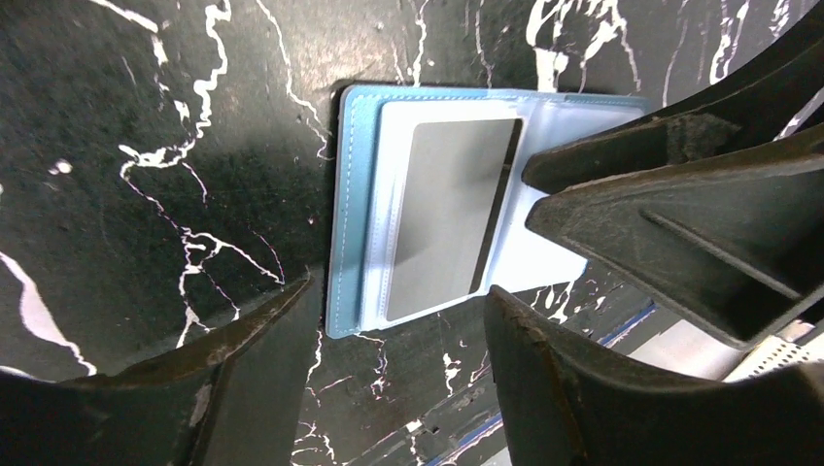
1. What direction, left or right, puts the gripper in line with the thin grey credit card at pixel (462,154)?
right
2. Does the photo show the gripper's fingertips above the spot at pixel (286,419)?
yes
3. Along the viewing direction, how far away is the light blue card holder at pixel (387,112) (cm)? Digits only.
13.5
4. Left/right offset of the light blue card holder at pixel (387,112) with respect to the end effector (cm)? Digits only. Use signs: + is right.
-0.3
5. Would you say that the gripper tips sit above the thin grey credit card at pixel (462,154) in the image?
no
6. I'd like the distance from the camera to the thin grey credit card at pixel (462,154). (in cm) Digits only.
15.7
